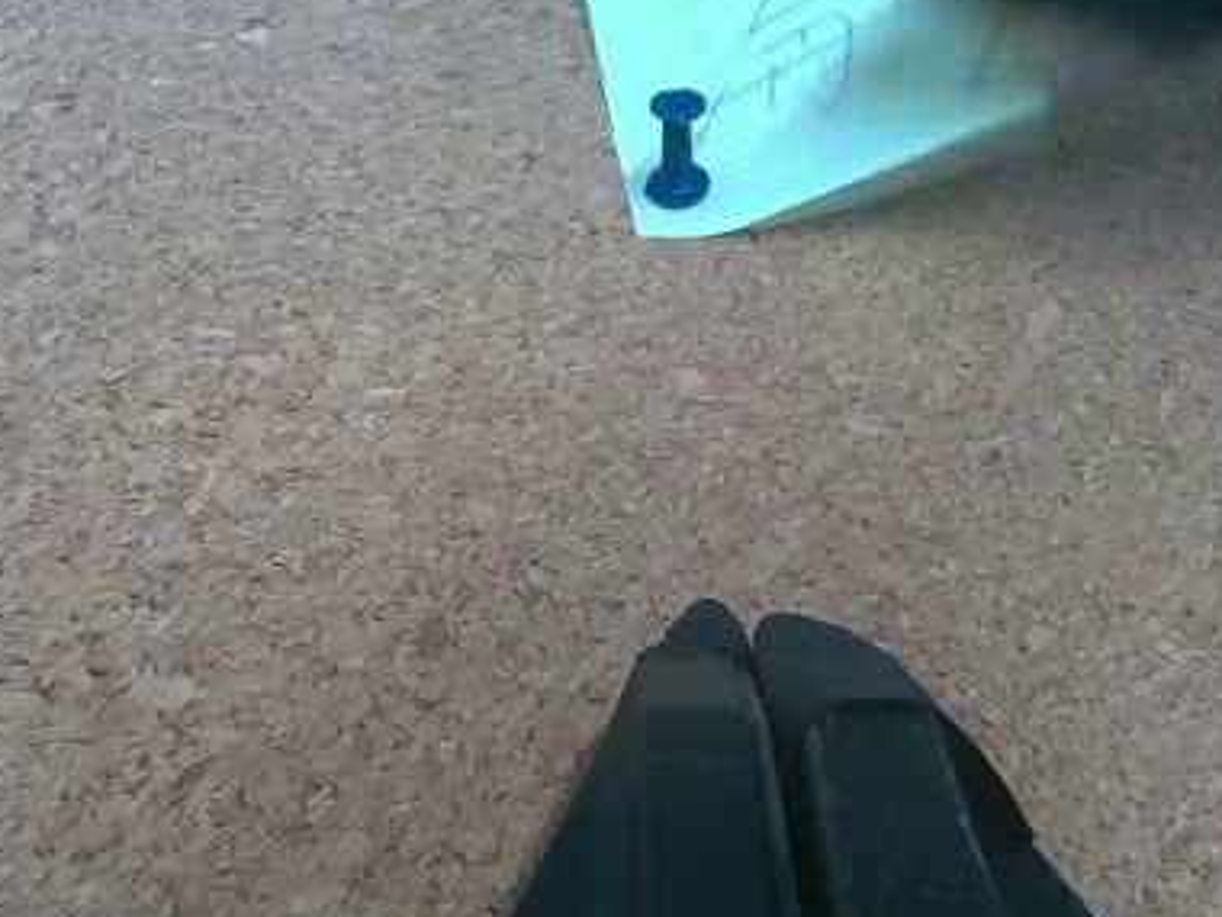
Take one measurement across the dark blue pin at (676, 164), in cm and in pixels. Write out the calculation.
True span ~ 1.4 cm
Endpoints: (676, 91), (676, 207)
Span in the image = 207 - 91 = 116 px
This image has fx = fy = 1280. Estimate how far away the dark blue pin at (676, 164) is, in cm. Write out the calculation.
Distance from the camera = focal length * true span / span in the image = 1280 * 1.4 / 116 = 15.4 cm
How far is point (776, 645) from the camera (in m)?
0.10
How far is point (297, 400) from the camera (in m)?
0.13
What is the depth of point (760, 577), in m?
0.12
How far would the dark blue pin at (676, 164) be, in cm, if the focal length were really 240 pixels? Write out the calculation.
Distance from the camera = focal length * true span / span in the image = 240 * 1.4 / 116 = 2.9 cm
